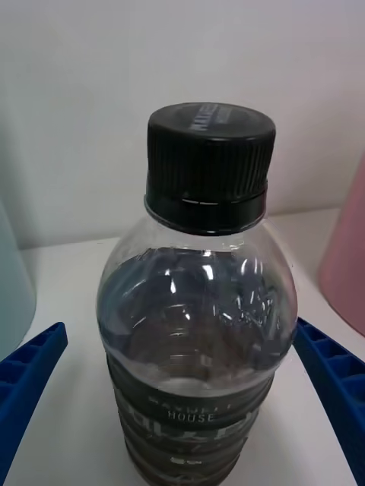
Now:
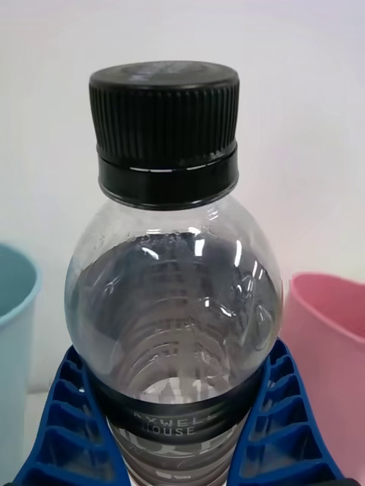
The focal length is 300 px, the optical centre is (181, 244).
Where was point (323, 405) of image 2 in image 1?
out of view
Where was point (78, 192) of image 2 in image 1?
out of view
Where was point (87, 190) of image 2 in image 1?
out of view
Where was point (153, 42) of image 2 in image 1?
out of view
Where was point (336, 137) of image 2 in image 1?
out of view
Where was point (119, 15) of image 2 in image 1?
out of view
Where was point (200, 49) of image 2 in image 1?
out of view
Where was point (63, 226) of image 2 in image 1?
out of view
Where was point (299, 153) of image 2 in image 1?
out of view
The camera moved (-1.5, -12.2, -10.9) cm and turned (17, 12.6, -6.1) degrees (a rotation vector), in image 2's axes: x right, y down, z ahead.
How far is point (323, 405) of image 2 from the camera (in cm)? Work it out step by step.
Same point in image 1: out of view, so can't triangulate
Depth by eye ≈ 28.8 cm
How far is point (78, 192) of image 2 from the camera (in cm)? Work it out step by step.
Same point in image 1: out of view, so can't triangulate
Depth by eye ≈ 31.4 cm
